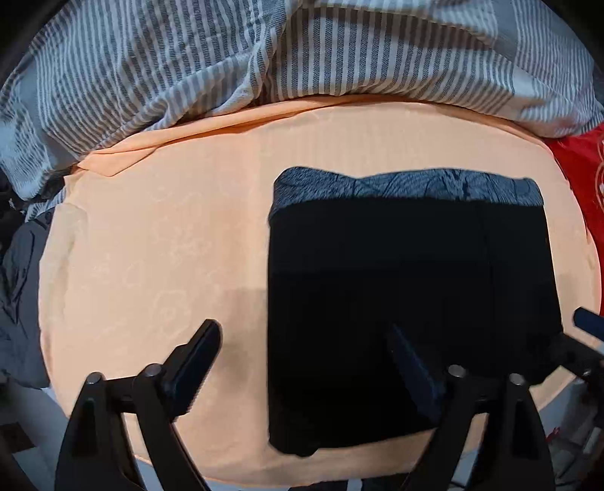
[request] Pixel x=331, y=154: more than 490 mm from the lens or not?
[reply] no
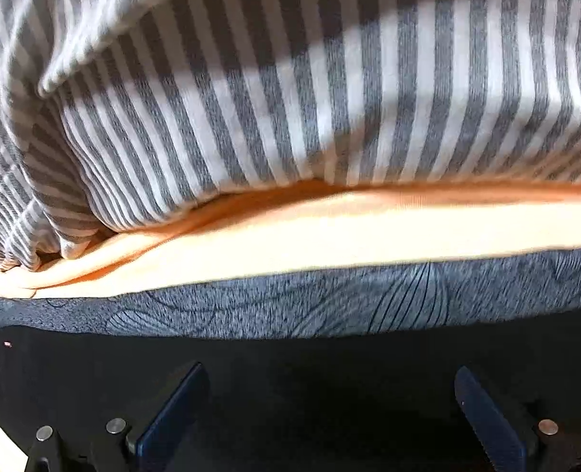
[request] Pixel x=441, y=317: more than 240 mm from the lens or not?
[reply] no
